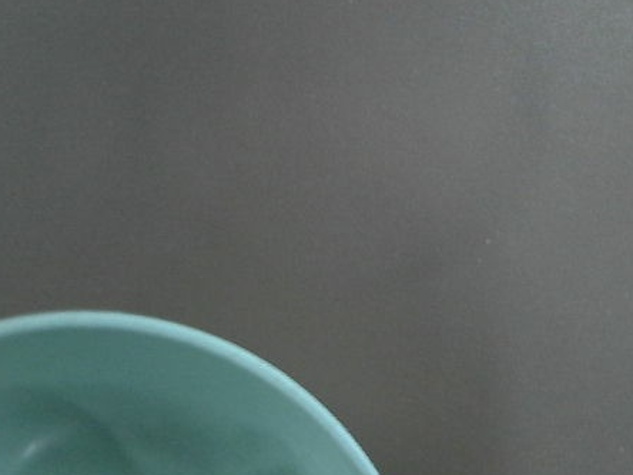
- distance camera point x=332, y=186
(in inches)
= 7.6
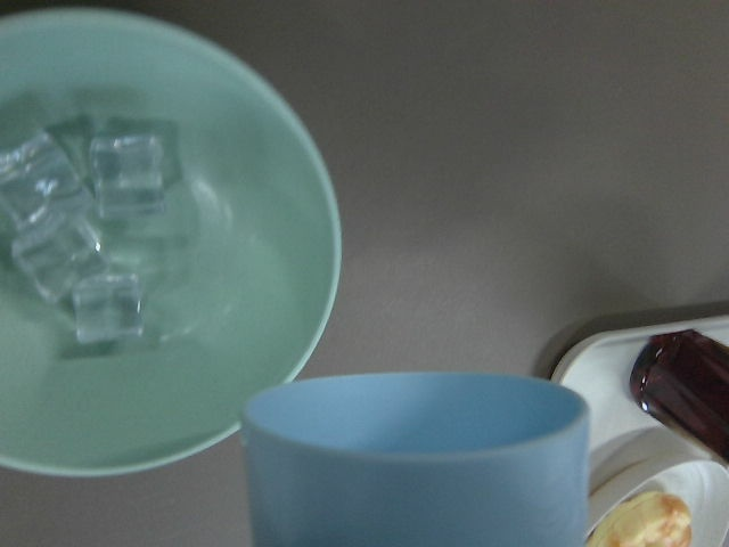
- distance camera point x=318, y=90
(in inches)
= 8.0
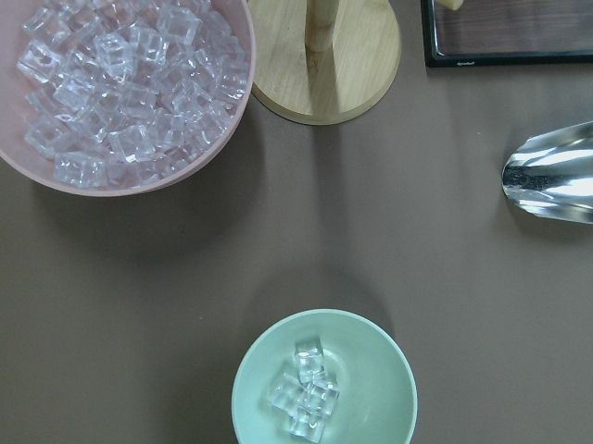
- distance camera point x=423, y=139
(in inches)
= 15.5
